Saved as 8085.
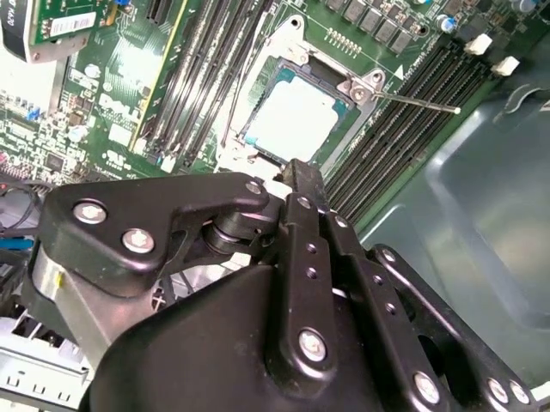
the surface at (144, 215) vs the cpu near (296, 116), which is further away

The cpu near (296, 116).

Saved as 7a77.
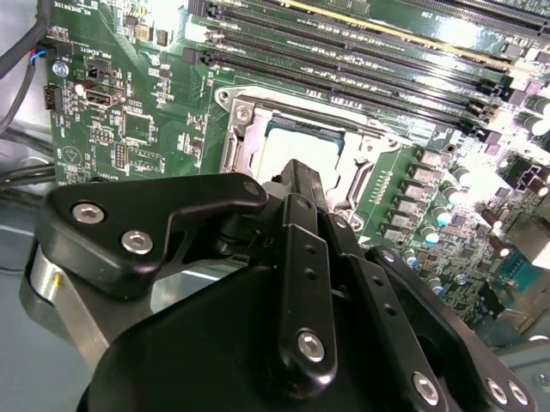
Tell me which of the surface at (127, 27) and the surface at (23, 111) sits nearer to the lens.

The surface at (127, 27).

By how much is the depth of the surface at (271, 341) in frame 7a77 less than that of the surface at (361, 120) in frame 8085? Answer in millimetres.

147 millimetres.

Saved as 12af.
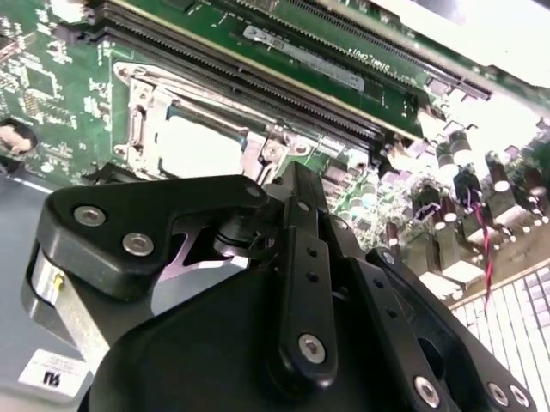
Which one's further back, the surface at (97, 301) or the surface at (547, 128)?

The surface at (547, 128).

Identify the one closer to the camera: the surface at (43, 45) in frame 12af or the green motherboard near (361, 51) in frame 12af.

The green motherboard near (361, 51) in frame 12af.

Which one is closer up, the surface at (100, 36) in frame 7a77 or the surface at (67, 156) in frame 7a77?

The surface at (100, 36) in frame 7a77.

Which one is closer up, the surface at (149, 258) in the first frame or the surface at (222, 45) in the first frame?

The surface at (149, 258) in the first frame.

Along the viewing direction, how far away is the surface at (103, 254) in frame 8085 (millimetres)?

67 millimetres.

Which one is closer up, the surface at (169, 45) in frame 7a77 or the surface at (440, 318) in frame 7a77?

The surface at (440, 318) in frame 7a77.

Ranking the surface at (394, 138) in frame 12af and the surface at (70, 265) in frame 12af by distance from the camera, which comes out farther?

The surface at (394, 138) in frame 12af.

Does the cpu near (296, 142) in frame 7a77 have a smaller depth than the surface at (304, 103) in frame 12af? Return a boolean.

False

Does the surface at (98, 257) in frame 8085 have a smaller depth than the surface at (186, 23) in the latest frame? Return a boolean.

True

